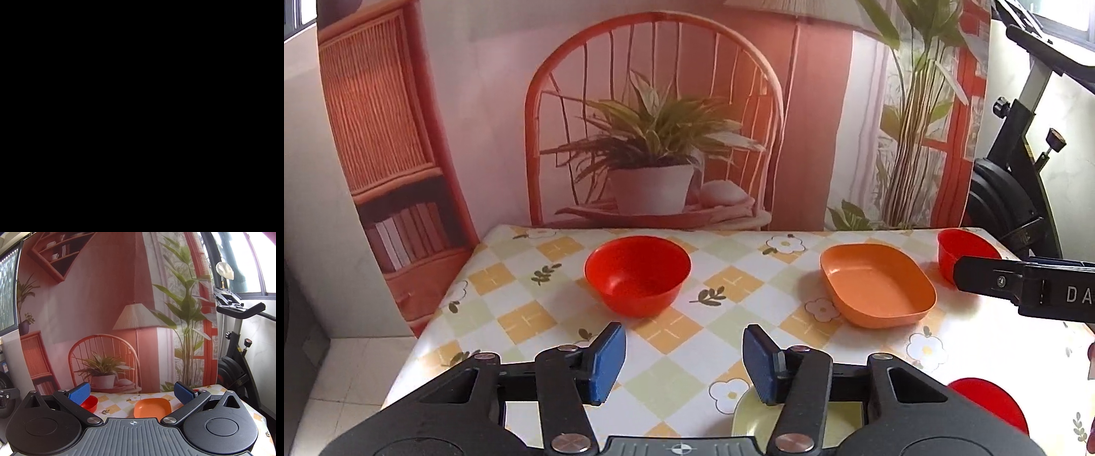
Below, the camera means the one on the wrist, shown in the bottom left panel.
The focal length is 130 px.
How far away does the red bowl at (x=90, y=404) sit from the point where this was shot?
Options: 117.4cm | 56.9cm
56.9cm
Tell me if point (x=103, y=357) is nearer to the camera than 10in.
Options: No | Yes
No
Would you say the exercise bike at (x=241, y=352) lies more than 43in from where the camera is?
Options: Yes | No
No
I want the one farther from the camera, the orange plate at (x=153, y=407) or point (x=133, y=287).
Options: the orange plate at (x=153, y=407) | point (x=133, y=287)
point (x=133, y=287)
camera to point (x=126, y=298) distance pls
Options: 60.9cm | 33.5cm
60.9cm
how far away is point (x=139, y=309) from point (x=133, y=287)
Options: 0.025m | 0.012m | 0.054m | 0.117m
0.117m
